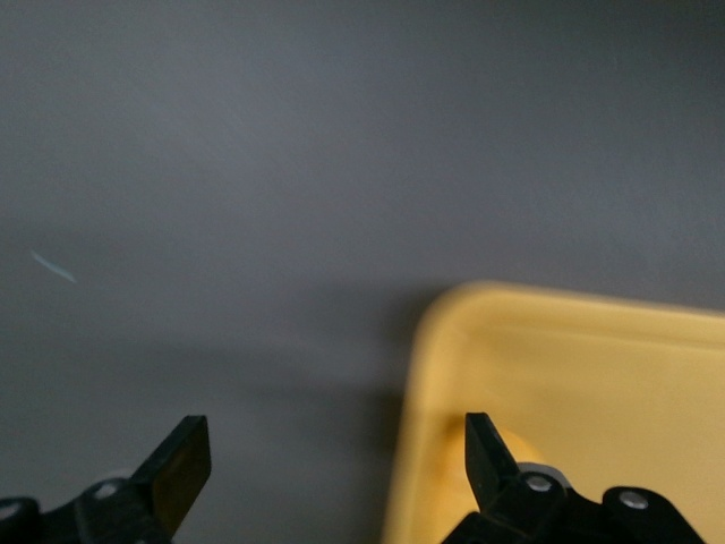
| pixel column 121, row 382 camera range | 26.1 cm |
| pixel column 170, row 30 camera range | 23.3 cm |
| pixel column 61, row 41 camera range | 23.3 cm |
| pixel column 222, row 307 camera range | 25.5 cm |
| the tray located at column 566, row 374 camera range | 25.9 cm |
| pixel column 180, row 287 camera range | 25.3 cm |
